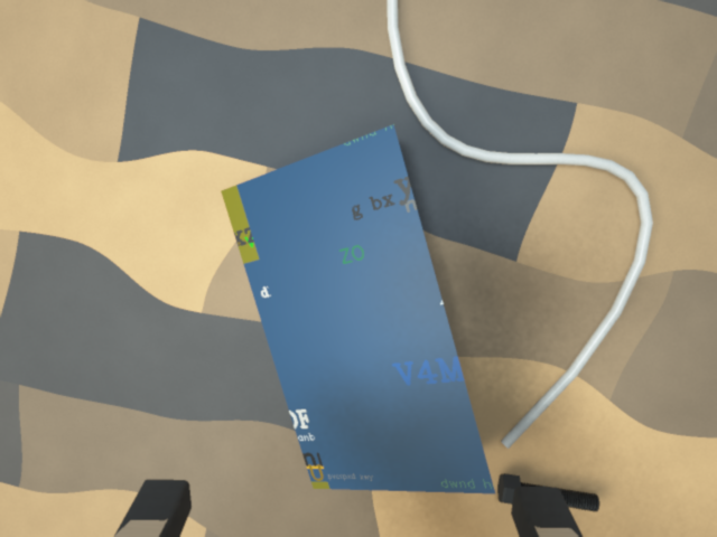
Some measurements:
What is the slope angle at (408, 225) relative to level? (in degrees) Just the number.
25
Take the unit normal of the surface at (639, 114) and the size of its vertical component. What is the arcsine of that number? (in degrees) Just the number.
90
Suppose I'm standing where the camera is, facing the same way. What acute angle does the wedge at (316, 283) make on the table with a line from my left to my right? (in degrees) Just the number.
74
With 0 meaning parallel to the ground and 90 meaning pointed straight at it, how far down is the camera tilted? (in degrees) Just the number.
82
